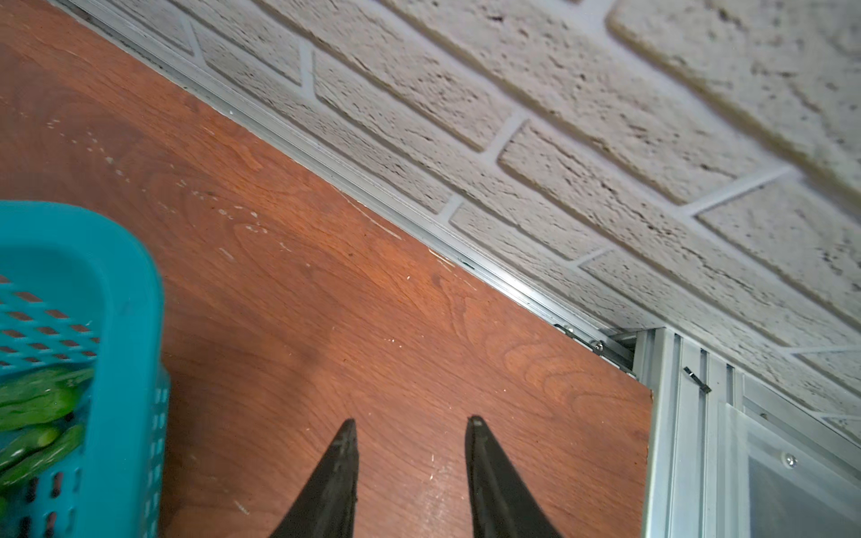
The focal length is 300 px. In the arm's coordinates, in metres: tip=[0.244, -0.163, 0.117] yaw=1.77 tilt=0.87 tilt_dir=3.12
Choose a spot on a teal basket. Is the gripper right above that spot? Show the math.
Teal basket: pixel (125, 326)
Where the gripper would land: (376, 416)
Gap right in the image ≈ -0.099 m
Gap up in the image ≈ 0.030 m
Image right, in the arm's axes = (cos(yaw), sin(yaw)) = (cos(1.77), sin(1.77)) = (-0.198, 0.980)
Image up, in the arm's axes = (-sin(yaw), cos(yaw)) = (-0.980, -0.198)
Move = gap right × image right + gap up × image up = -0.099 × (-0.198, 0.980) + 0.030 × (-0.980, -0.198) = (-0.010, -0.103) m
Goal = tip + move = (0.244, -0.163) + (-0.010, -0.103) = (0.234, -0.266) m
Length of the move = √((-0.010)² + (-0.103)²) = 0.103 m
Lined up (within 0.02 m)? 0.103 ≥ 0.02, so no
